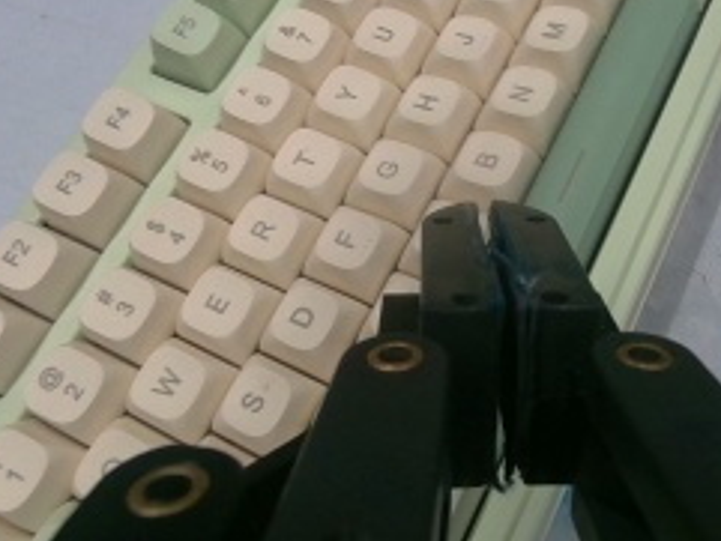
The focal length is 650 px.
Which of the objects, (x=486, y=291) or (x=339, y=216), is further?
(x=339, y=216)

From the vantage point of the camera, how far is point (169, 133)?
0.164 metres

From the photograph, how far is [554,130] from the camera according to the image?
0.143 metres

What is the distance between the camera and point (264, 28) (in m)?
0.174

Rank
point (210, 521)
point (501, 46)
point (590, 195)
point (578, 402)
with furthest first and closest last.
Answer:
1. point (501, 46)
2. point (590, 195)
3. point (578, 402)
4. point (210, 521)

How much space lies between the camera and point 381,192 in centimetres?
14.1

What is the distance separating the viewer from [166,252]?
14.6 cm

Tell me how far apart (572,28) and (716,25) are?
3.5 cm

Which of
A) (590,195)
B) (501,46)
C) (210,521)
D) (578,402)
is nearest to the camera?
(210,521)

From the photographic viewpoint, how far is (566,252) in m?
0.093

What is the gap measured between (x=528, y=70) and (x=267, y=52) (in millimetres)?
62

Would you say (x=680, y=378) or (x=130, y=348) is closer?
(x=680, y=378)

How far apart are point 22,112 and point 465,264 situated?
0.194 meters

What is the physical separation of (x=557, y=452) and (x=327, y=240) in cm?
7.2

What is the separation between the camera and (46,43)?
9.62 inches

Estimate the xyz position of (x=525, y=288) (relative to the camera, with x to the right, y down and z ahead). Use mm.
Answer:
(22, 2, 84)

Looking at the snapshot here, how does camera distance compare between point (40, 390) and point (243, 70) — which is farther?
point (243, 70)

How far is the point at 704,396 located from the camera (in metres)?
0.066

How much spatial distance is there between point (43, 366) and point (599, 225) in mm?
118

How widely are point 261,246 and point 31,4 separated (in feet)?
0.570

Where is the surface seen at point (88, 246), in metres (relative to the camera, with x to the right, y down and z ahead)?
(-0.062, -0.005, 0.159)

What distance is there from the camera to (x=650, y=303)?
0.472 ft

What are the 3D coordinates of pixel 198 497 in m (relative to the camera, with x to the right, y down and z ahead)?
(-0.015, 0.022, 0.063)
